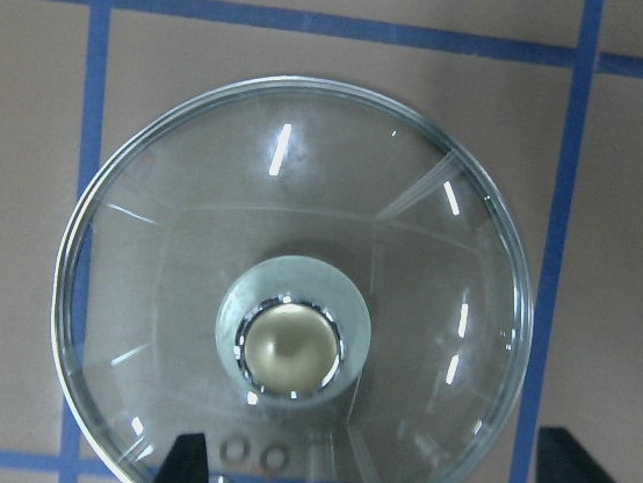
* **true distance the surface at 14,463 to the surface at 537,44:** 34.0cm
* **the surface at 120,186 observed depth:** 26.5cm
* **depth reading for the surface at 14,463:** 27.8cm
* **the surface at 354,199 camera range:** 26.8cm
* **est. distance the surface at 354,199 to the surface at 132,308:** 12.4cm
